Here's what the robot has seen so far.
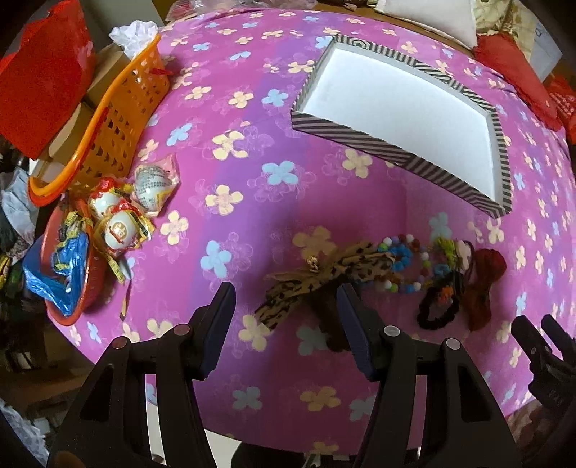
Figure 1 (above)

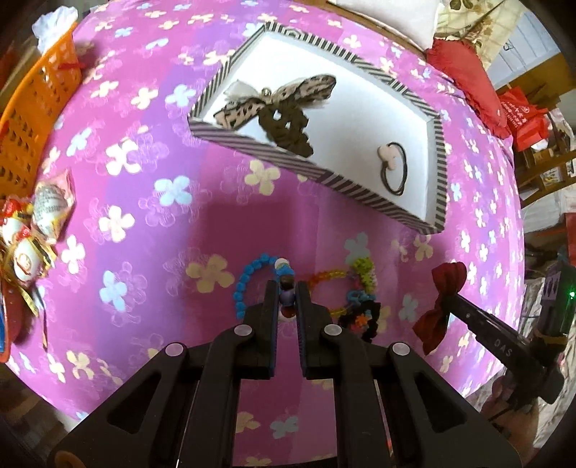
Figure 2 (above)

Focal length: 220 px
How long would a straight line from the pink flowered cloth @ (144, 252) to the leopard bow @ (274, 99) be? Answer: 213 millimetres
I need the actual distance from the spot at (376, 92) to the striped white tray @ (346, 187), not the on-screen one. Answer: 209 millimetres
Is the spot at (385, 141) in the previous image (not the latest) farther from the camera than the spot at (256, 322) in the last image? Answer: yep
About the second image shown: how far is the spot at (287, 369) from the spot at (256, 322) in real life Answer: 163 millimetres
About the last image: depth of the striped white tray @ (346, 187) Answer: 223 millimetres
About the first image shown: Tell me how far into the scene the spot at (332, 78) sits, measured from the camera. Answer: 273 millimetres
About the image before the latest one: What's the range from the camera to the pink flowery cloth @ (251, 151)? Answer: 260 millimetres
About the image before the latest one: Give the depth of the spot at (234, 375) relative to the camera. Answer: 212 millimetres
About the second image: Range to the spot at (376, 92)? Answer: 284 millimetres
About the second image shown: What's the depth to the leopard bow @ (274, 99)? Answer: 216 millimetres
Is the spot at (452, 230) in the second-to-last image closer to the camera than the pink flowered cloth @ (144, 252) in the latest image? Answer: nope
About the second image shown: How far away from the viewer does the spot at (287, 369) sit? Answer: 207 millimetres
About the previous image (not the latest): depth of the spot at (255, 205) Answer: 248 millimetres
